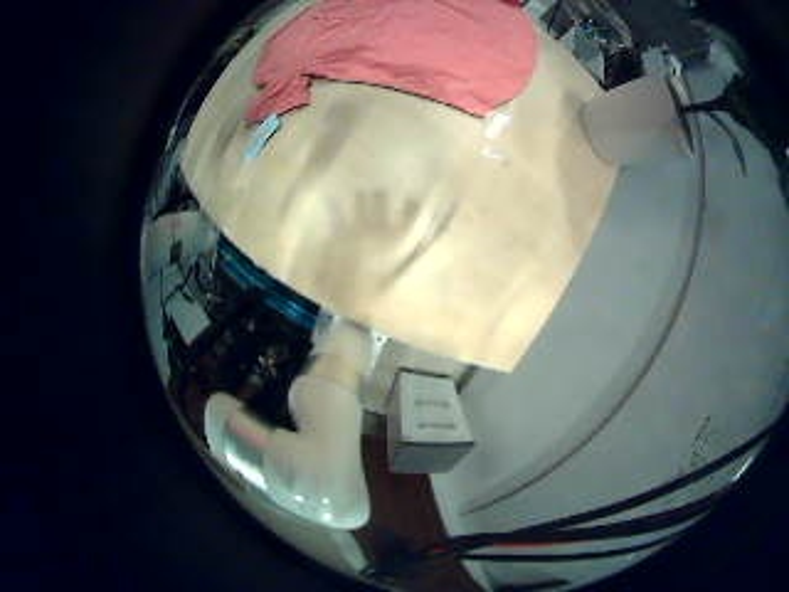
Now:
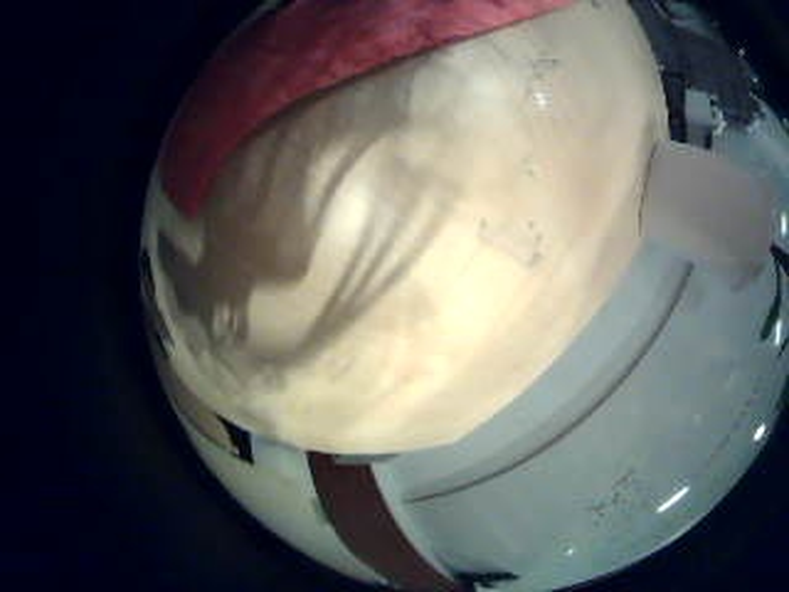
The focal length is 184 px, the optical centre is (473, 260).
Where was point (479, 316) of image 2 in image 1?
[490, 187]
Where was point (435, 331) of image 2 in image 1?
[472, 189]
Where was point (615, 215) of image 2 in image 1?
[558, 147]
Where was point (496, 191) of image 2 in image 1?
[482, 139]
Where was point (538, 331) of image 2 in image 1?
[535, 214]
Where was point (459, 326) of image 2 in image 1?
[482, 190]
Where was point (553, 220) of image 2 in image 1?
[510, 147]
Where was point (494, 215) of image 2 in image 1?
[483, 146]
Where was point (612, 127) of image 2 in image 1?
[530, 107]
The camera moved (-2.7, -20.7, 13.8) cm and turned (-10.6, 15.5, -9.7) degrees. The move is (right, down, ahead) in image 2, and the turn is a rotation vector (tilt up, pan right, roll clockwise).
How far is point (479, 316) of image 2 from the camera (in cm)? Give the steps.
Match in image 1: (490, 187)
Lens distortion: small
Without the rotation = (490, 187) rotated by (10.6, -15.5, 9.7) degrees = (456, 144)
Shift in y = 144 − 316 = -172 px
Pixels from centre = 144 − 260 = -116 px
Depth = (focal length × move down − pixels from centre × move ahead) ÷ shift = (184 × (-20.7) − (-116) × 13.8) ÷ (-172) = (-3808.8 − (-1600.8)) ÷ (-172) = -2208 ÷ (-172) = 12.8 cm
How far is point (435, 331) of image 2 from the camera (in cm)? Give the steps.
Match in image 1: (472, 189)
Lens distortion: small
Without the rotation = (472, 189) rotated by (10.6, -15.5, 9.7) degrees = (435, 140)
Shift in y = 140 − 331 = -191 px
Pixels from centre = 140 − 260 = -120 px
Depth = (focal length × move down − pixels from centre × move ahead) ÷ shift = (184 × (-20.7) − (-120) × 13.8) ÷ (-191) = (-3808.8 − (-1656)) ÷ (-191) = -2152.8 ÷ (-191) = 11.3 cm
